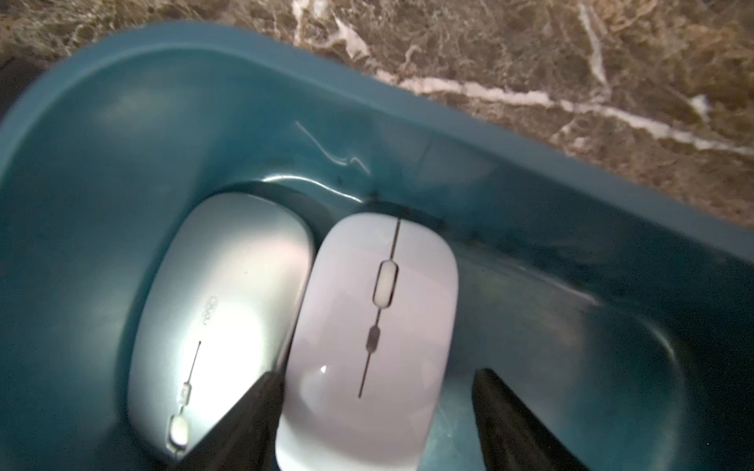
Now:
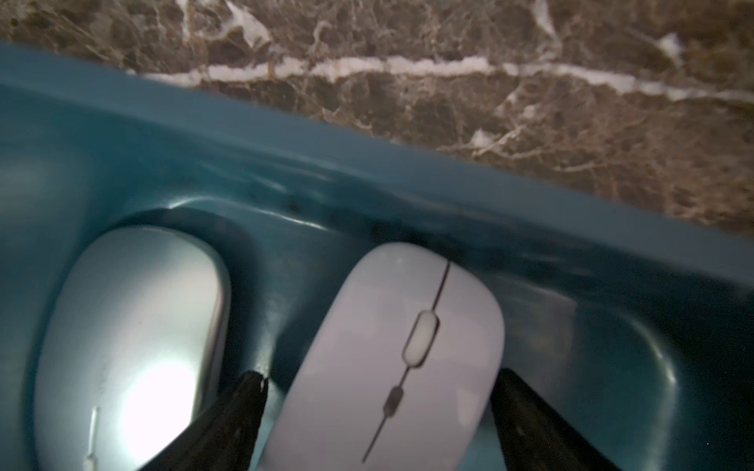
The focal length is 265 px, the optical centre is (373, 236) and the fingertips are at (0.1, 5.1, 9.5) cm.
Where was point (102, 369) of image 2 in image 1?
[209, 307]
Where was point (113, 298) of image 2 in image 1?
[221, 249]
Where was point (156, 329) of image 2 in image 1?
[257, 280]
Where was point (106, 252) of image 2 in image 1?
[216, 210]
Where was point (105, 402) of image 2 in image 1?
[205, 337]
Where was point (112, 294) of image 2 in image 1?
[220, 246]
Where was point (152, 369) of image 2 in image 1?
[248, 316]
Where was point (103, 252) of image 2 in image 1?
[213, 210]
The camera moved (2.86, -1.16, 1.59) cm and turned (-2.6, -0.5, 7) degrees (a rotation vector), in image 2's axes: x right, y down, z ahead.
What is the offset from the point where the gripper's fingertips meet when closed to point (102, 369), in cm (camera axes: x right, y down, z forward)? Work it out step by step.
In image 1: (209, 307)
Lens distortion: small
Without the rotation = (209, 307) rotated by (2.6, 0.5, -7) degrees = (223, 313)
Parallax in x = 223 - 102 = 121 px
Pixels from centre = 223 - 373 = -150 px
Depth = (focal length * move right - pixels from centre * move ahead) / parallax = (265 * 2.86 - (-150) * 1.59) / 121 = (757.9 - (-238.5)) / 121 = 996.4 / 121 = 8.2 cm
Right of the camera ≈ -8.5 cm
Down from the camera ≈ 3.9 cm
From the fingertips = (right, down, depth) - fingertips = (-8.5, 3.9, 8.2) - (0.1, 5.1, 9.5) = (-8.6, -1.2, -1.3) cm
Between the fingers? no
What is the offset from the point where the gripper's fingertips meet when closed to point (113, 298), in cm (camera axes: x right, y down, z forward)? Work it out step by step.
In image 1: (221, 249)
Lens distortion: small
Without the rotation = (221, 249) rotated by (2.6, 0.5, -7) degrees = (226, 255)
Parallax in x = 226 - 113 = 113 px
Pixels from centre = 226 - 373 = -147 px
Depth = (focal length * move right - pixels from centre * move ahead) / parallax = (265 * 2.86 - (-147) * 1.59) / 113 = (757.9 - (-233.73)) / 113 = 991.63 / 113 = 8.8 cm
Right of the camera ≈ -8.7 cm
Down from the camera ≈ 1.9 cm
From the fingertips = (right, down, depth) - fingertips = (-8.7, 1.9, 8.8) - (0.1, 5.1, 9.5) = (-8.8, -3.2, -0.7) cm
Between the fingers? no
